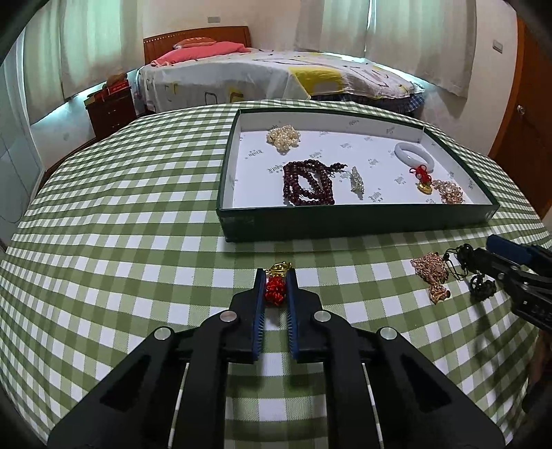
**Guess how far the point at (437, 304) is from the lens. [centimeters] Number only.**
12.0

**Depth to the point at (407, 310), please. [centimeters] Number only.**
12.0

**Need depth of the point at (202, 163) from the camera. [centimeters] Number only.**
23.3

